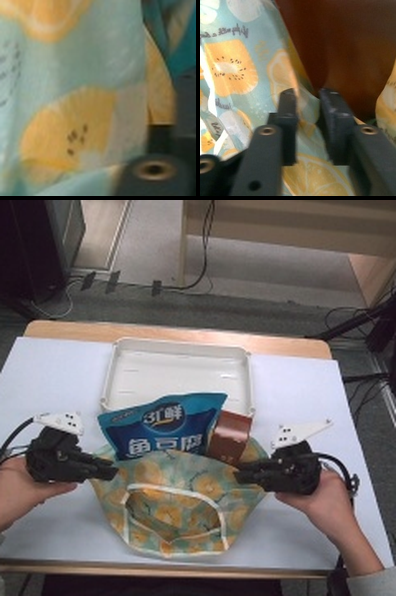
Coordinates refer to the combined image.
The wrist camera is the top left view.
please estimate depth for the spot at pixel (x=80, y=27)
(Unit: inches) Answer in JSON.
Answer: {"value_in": 4.4}
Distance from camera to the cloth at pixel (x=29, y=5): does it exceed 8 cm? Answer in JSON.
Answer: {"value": true}
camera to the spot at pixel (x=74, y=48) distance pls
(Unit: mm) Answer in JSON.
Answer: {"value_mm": 112}
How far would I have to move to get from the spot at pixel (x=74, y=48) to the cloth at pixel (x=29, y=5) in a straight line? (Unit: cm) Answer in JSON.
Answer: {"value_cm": 1.6}
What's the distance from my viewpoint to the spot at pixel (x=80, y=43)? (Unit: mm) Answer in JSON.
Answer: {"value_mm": 107}
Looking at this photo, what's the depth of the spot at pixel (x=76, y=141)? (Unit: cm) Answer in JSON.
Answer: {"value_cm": 10.6}
